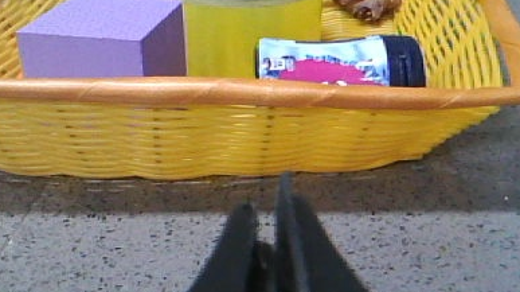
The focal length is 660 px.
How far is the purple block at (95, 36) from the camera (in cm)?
31.6
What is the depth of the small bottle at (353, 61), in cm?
30.6
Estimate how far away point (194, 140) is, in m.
0.272
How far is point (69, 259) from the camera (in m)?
0.261
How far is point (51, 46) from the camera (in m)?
0.299
